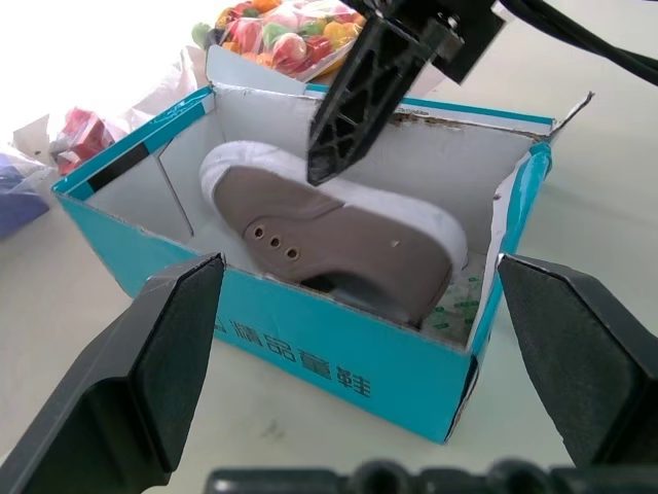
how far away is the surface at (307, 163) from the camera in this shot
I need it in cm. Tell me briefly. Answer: The depth of the surface at (307, 163) is 18.9 centimeters.
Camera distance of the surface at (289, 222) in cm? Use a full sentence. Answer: The estimated depth of the surface at (289, 222) from the camera is 21.2 centimeters.
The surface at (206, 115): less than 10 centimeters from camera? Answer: nope
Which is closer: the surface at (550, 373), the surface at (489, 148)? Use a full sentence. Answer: Of the surface at (550, 373) and the surface at (489, 148), the lower depth value goes to the surface at (550, 373).
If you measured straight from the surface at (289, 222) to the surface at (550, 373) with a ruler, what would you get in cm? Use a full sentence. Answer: The surface at (289, 222) and the surface at (550, 373) sit about 15.2 centimeters from each other.
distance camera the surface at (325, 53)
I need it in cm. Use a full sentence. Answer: Looking through the camera, the surface at (325, 53) is about 43.8 centimeters away.
